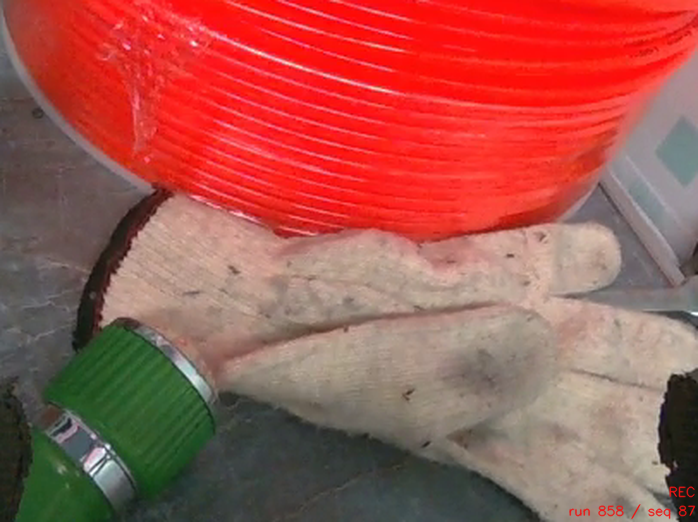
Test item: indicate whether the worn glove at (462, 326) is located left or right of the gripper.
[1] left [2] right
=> 2
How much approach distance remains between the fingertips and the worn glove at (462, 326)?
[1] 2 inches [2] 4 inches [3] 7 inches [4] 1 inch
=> 2
